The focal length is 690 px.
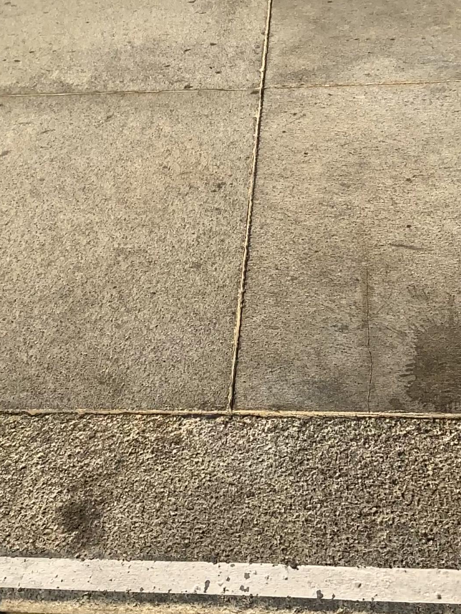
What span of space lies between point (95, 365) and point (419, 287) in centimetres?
70

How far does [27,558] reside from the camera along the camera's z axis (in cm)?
108

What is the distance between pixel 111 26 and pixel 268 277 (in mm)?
1812

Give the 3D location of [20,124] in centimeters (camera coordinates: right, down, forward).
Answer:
(-67, -59, 221)

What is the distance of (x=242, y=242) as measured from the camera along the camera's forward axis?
1.65 meters

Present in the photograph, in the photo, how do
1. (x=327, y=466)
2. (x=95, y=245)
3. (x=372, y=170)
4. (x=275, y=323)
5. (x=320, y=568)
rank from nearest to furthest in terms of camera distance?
1. (x=320, y=568)
2. (x=327, y=466)
3. (x=275, y=323)
4. (x=95, y=245)
5. (x=372, y=170)

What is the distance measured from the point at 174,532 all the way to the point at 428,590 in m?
0.38

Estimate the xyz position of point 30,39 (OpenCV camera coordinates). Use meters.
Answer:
(-0.82, -1.09, 2.79)

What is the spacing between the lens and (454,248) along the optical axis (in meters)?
1.57

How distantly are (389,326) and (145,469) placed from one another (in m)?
0.56

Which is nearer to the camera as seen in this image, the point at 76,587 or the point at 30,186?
the point at 76,587

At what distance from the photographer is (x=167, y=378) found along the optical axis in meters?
1.33

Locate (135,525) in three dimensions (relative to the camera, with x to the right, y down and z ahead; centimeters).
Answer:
(-15, 34, 111)

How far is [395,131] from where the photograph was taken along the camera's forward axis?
200 centimetres

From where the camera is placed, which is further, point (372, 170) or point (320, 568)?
point (372, 170)

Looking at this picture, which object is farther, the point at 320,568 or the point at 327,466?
the point at 327,466

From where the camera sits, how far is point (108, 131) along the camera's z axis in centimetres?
212

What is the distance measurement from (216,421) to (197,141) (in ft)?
3.45

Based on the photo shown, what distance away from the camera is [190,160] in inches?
77.0

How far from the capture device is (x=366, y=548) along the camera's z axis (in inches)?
41.3

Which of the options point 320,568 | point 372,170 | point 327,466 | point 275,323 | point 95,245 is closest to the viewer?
point 320,568

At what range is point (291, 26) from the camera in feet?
8.90

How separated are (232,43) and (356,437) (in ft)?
6.23
